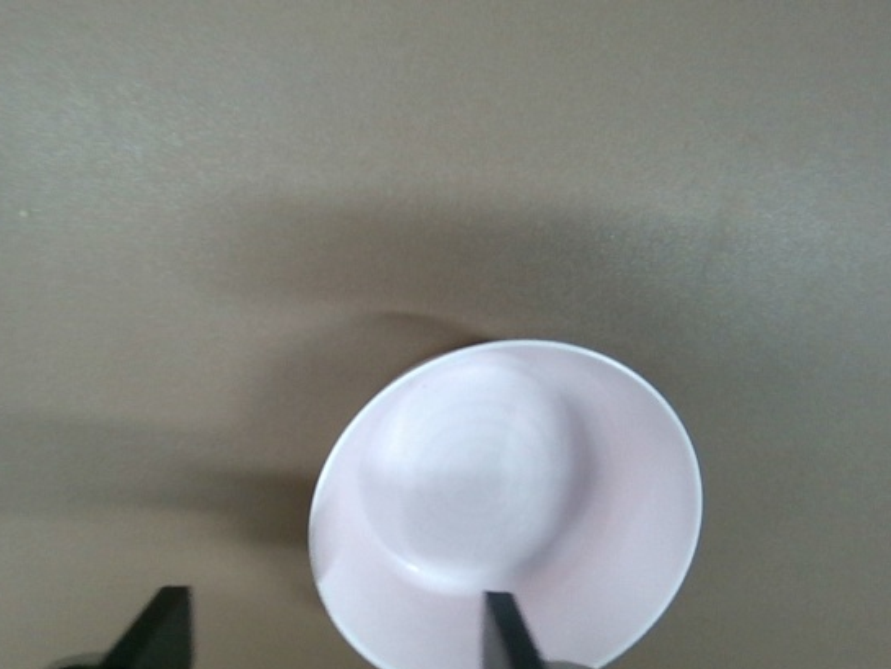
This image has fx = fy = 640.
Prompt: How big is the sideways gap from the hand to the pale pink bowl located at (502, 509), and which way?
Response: right: 5.6cm

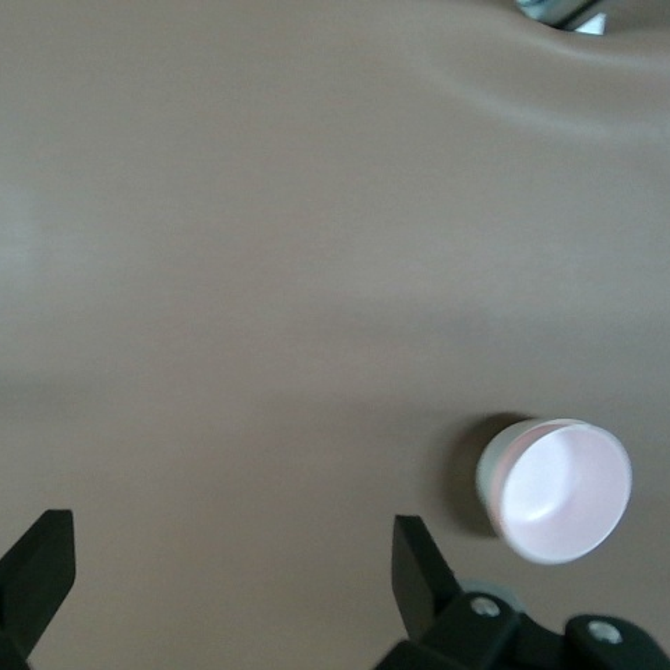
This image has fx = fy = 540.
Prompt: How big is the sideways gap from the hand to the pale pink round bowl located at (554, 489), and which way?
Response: right: 26.5cm

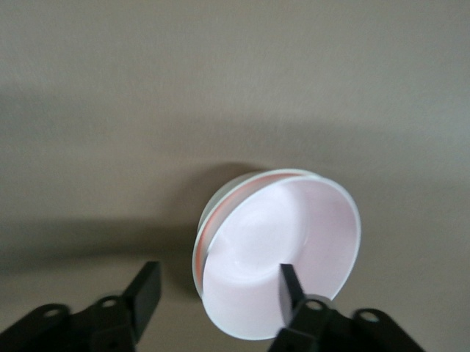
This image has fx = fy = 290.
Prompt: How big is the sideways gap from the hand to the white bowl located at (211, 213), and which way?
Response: left: 0.5cm

